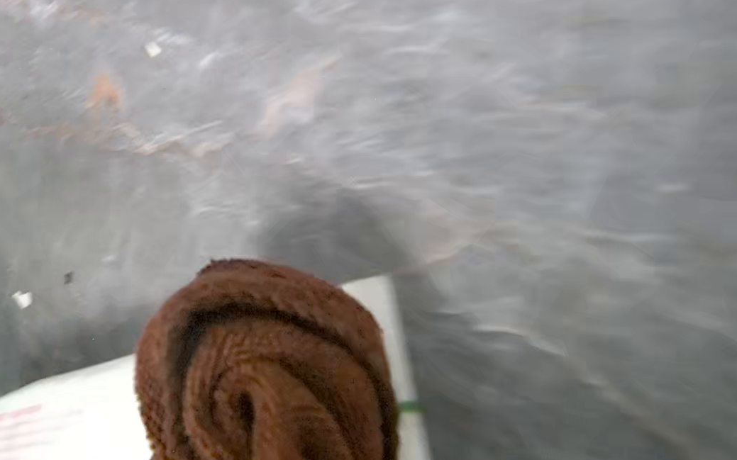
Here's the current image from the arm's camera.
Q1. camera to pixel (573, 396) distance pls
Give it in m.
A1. approximately 0.097 meters

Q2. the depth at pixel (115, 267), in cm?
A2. approximately 14.0 centimeters

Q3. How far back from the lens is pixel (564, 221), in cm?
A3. approximately 9.9 centimeters

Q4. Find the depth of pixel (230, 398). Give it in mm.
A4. approximately 80 millimeters

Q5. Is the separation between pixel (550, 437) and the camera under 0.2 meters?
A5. yes

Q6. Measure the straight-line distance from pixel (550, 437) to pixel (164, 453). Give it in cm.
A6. approximately 6.9 centimeters

